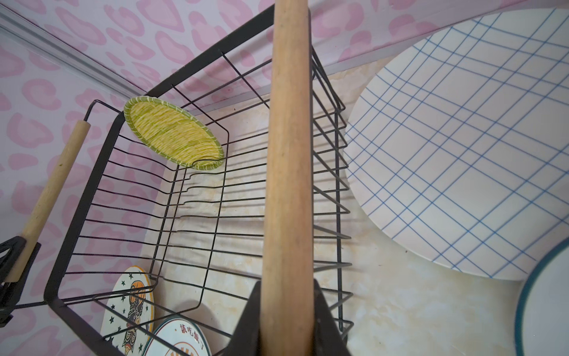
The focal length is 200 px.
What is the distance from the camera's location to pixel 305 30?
0.10 meters

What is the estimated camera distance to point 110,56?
0.45 metres

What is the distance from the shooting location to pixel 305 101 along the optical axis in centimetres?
8.3

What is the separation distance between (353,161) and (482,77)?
5.97 inches

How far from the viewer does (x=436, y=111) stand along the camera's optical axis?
225 millimetres

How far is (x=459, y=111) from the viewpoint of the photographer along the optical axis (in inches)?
8.44

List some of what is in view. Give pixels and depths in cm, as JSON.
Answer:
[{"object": "grid plate", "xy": [462, 138], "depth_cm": 20.6}]

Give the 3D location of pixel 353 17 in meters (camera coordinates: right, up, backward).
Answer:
(0.099, 0.212, -0.279)

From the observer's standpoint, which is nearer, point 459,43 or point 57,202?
point 459,43

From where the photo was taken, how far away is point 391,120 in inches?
9.81

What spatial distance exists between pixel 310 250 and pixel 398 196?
19.4 centimetres

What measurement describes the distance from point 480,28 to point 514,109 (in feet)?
0.31

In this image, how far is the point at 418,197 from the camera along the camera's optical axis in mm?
213

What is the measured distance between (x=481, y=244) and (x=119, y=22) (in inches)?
23.49

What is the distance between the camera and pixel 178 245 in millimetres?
427

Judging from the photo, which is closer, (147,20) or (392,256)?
(392,256)

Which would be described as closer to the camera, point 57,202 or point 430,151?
point 430,151

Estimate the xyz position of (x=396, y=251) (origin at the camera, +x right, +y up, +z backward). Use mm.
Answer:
(122, -73, -216)
